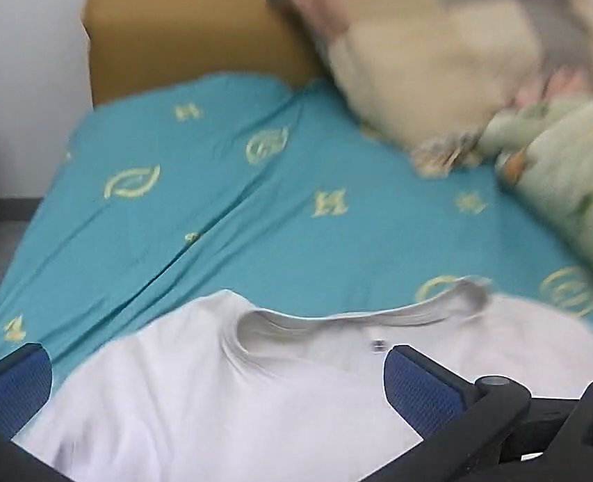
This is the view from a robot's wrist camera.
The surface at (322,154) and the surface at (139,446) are 0.387 m apart.
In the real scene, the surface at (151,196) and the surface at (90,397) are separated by 0.236 m, point to point.
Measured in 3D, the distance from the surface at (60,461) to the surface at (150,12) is 0.674 m.
